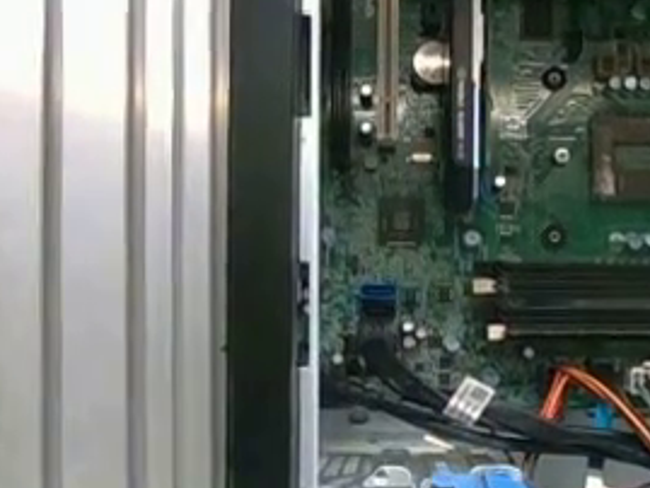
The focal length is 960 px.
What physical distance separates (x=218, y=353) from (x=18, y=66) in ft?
0.548

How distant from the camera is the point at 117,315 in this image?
469 millimetres

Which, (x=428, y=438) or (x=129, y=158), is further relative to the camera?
(x=129, y=158)

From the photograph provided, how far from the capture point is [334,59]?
45.4cm

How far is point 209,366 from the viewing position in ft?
1.514

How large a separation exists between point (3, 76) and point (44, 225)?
7.5 cm

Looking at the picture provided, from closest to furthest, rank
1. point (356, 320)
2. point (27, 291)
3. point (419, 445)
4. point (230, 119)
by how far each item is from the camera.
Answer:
point (230, 119) < point (419, 445) < point (356, 320) < point (27, 291)

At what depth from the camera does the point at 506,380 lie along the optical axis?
0.430 m

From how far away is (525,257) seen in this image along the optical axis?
439 mm

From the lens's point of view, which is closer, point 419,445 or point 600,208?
point 419,445

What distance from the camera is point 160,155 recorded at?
47.6 cm

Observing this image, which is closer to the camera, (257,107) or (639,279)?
(257,107)

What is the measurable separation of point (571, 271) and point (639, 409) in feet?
0.231

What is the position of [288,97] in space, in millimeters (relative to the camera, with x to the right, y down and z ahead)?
(-10, -43, 295)

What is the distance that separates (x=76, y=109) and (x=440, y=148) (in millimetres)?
176

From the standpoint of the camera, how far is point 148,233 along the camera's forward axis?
0.472 metres

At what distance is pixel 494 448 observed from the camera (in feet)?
1.232

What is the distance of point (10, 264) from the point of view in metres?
0.476

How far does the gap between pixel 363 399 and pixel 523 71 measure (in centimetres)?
17.5

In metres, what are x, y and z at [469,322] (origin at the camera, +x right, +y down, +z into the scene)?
(0.067, 0.036, 0.435)

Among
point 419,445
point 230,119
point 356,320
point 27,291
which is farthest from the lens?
point 27,291

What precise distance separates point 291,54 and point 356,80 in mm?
158

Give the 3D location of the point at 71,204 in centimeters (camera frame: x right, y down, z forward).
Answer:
(-11.9, -1.8, 47.7)
